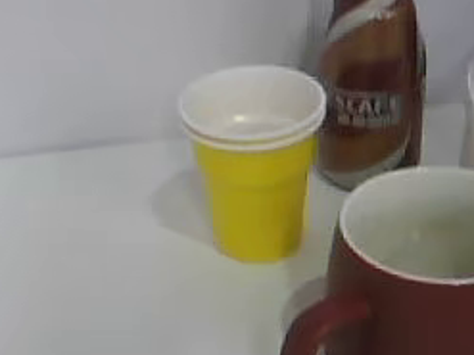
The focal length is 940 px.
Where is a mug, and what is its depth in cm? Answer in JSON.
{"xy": [430, 317], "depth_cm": 34.6}
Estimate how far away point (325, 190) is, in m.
0.54
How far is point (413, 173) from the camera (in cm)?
39.8
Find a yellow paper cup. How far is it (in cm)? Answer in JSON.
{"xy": [260, 144], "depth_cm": 43.9}
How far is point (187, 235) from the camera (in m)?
0.52
